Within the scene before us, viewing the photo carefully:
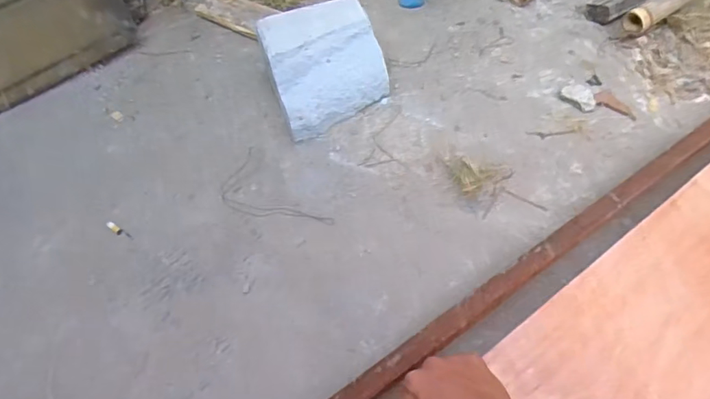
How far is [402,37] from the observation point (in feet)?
3.427

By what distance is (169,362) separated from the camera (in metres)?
0.645

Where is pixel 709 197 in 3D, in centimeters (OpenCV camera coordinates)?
(44.8, -0.3, 65.9)

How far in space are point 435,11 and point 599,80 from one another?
14.07 inches

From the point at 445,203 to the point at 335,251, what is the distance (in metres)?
0.186

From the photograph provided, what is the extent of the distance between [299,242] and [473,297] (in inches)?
10.20

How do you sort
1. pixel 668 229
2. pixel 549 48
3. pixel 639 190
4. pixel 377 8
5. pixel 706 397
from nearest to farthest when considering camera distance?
pixel 706 397 → pixel 668 229 → pixel 639 190 → pixel 549 48 → pixel 377 8

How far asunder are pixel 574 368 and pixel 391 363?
19.0cm

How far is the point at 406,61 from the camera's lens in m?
1.002

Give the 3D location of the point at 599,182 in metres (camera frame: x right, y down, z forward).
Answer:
(0.379, -0.027, 0.808)

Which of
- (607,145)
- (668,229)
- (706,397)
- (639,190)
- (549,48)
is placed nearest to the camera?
(706,397)

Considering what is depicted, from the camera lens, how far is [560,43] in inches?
39.64

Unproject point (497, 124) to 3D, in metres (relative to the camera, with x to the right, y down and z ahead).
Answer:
(0.245, -0.129, 0.892)

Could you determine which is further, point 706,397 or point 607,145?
point 607,145

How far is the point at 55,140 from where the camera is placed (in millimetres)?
924

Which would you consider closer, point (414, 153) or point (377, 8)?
point (414, 153)

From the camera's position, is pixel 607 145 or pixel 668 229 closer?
pixel 668 229

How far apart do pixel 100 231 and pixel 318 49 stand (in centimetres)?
45.5

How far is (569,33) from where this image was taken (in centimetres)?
102.2

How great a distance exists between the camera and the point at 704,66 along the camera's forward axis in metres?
0.950

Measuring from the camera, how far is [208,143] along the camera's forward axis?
2.922 feet

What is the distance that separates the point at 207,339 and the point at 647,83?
85.4 cm

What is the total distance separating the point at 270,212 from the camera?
0.790 meters
